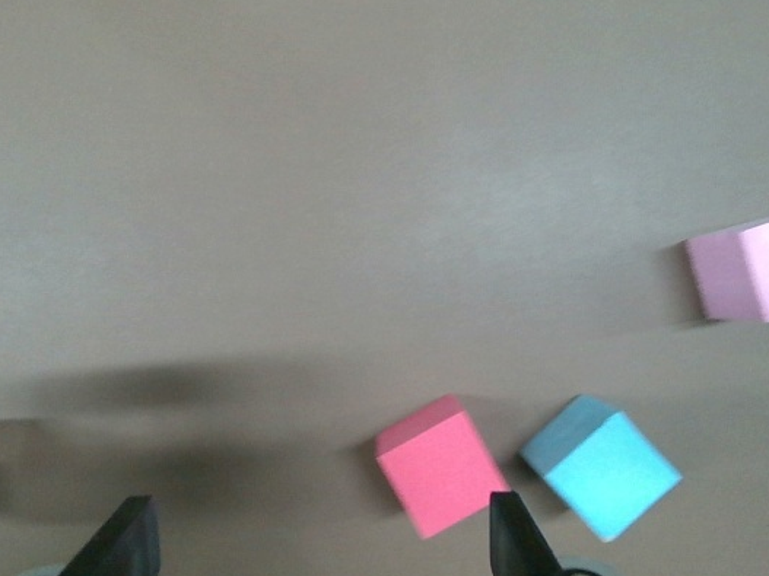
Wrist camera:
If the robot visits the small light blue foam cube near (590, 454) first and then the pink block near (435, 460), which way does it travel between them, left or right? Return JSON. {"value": "left"}
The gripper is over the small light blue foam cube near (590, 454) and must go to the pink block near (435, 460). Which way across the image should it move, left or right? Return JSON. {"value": "left"}
